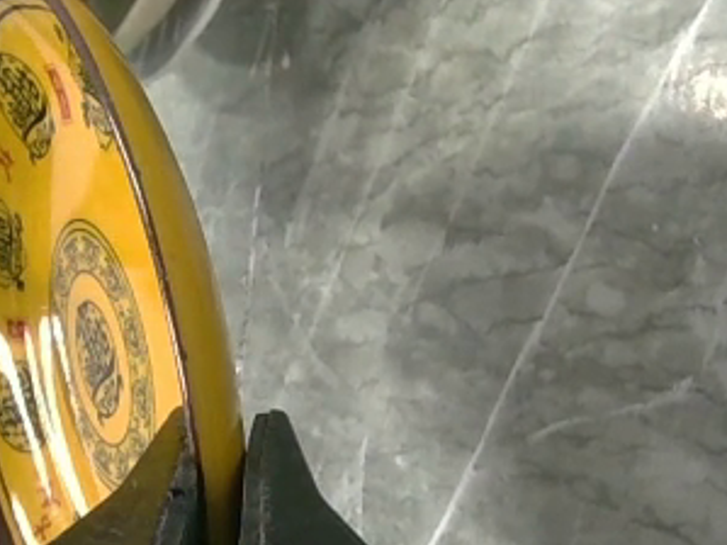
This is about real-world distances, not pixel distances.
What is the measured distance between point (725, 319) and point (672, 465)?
0.031 meters

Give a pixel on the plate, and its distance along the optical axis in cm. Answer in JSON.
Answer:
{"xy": [66, 317], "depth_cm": 19.8}

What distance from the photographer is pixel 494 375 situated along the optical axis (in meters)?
0.235

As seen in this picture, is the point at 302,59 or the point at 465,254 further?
the point at 302,59

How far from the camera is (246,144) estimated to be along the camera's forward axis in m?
0.338

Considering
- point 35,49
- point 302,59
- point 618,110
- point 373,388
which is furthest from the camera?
point 302,59

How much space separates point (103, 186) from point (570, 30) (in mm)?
111

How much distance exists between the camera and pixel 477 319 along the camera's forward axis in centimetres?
24.1

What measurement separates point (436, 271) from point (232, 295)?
11.3 centimetres

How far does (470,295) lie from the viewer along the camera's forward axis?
0.799ft

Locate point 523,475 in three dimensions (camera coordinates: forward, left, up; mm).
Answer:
(227, -37, -48)

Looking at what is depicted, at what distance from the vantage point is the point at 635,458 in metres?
0.202

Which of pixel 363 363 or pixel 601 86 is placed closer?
pixel 601 86

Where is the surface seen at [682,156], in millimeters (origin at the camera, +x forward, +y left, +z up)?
(196, -62, 23)

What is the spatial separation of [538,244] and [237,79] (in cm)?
15.9

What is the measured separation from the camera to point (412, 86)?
0.863 ft

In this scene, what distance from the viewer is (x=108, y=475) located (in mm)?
191

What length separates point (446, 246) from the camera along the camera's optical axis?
0.251 meters
